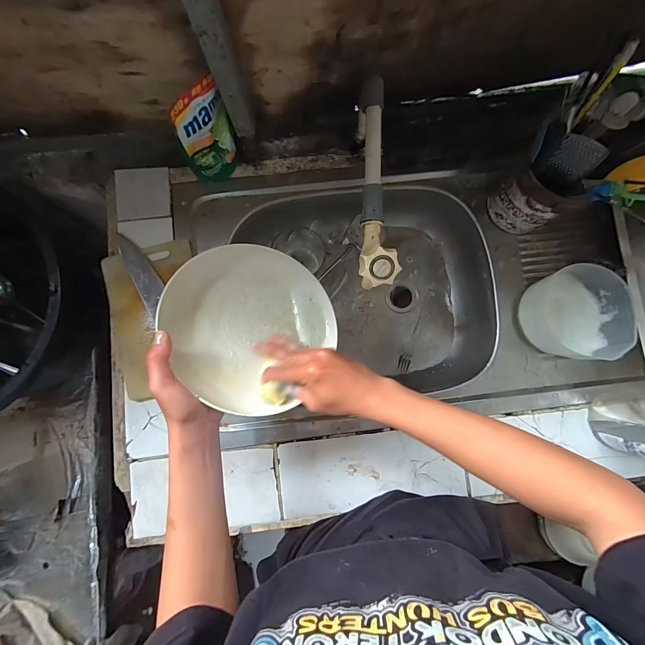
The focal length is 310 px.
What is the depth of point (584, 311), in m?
0.475
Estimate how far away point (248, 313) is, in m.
0.388
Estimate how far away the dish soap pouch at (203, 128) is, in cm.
48.8
